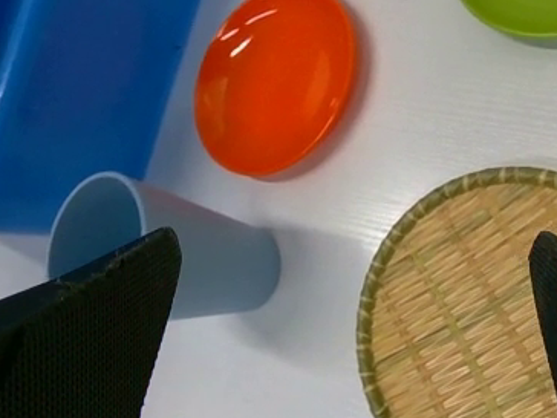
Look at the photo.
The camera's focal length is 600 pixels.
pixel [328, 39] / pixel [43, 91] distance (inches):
7.8
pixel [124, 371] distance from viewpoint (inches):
5.0
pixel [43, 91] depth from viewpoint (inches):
17.1
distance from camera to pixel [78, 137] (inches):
18.5
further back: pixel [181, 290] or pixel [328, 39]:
pixel [328, 39]
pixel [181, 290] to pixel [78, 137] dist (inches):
7.0
